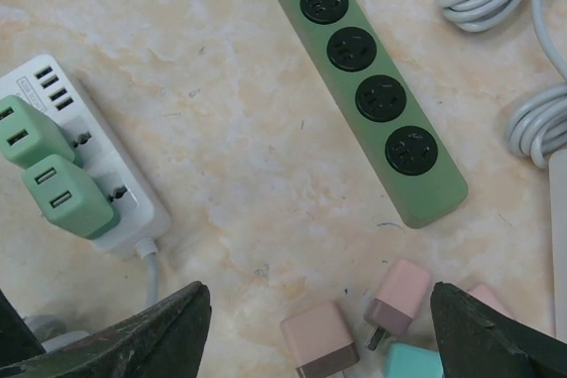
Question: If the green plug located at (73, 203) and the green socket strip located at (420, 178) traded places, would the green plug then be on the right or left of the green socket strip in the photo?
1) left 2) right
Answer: 2) right

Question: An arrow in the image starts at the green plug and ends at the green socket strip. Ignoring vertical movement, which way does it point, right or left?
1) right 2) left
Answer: 1) right

